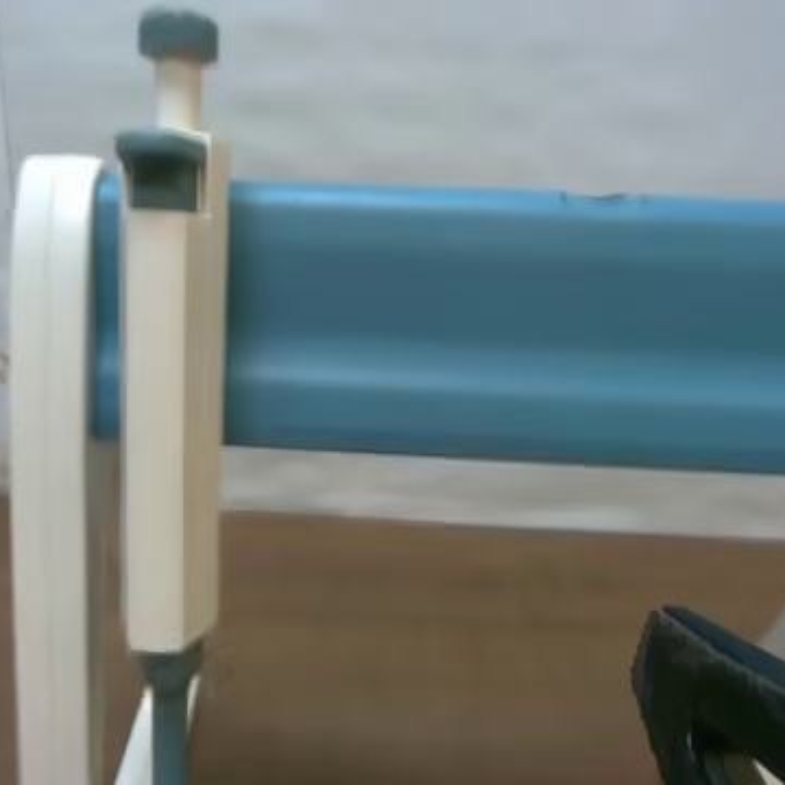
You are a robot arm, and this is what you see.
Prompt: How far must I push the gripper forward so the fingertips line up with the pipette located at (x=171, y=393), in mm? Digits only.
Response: 78

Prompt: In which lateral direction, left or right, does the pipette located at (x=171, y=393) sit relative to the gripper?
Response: left

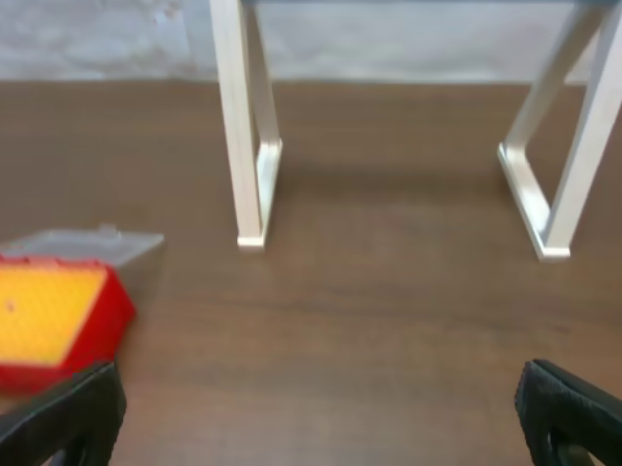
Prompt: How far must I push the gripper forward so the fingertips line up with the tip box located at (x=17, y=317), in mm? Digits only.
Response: 156

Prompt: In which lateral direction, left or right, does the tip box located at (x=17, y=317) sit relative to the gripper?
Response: left

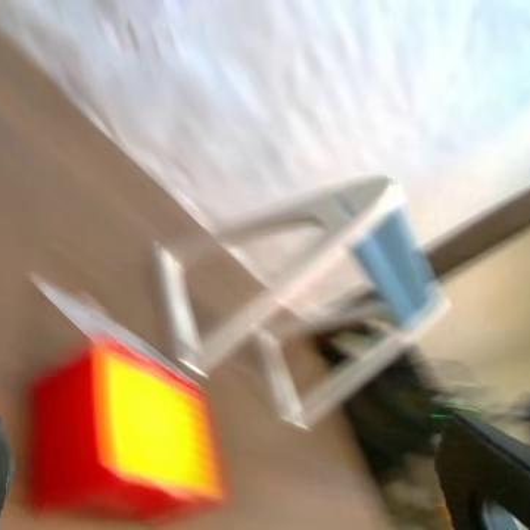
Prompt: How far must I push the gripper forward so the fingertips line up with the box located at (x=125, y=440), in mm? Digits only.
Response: 122

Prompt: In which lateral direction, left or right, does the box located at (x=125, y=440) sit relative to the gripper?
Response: left

